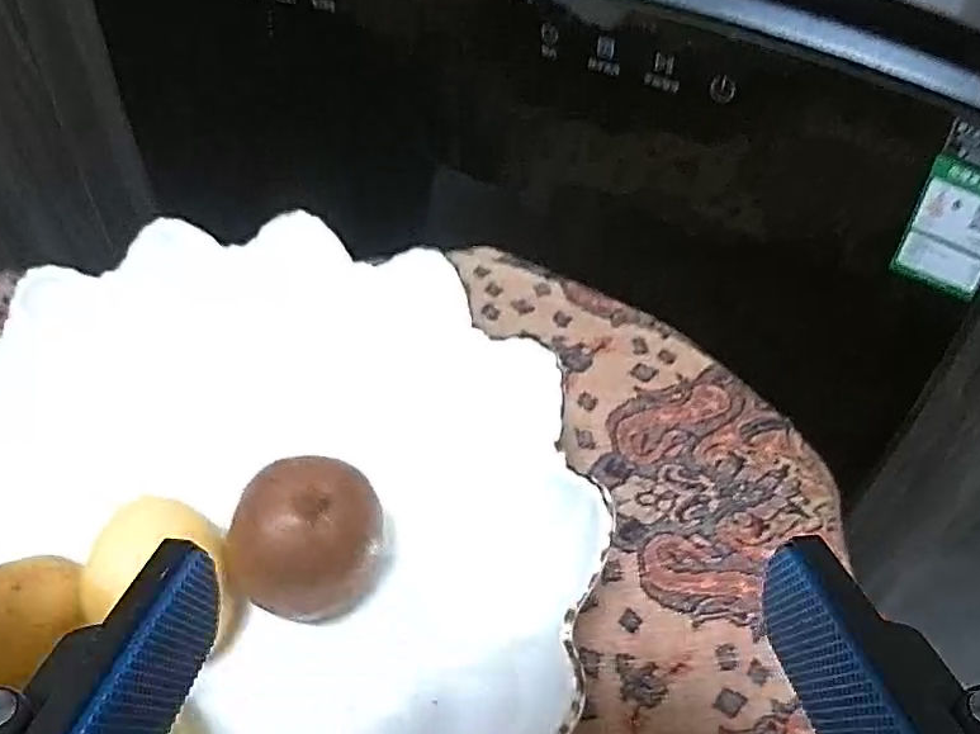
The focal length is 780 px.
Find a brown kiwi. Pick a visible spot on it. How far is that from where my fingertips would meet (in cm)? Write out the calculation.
Where the fingertips would meet: pixel (495, 546), depth ≈ 12.9 cm
Brown kiwi: pixel (304, 540), depth ≈ 23.3 cm
Ahead = object depth - fingertip depth = 23.3 - 12.9 = 10.4 cm
Right of the fingertips ≈ -5.9 cm
Down from the fingertips ≈ 2.9 cm
Distance = sqrt(ahead^2 + right^2 + down^2) = sqrt(10.4^2 + (-5.9)^2 + 2.9^2) = 12.3 cm
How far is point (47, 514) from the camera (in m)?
0.283
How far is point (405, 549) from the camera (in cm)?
28.0
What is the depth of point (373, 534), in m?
0.248
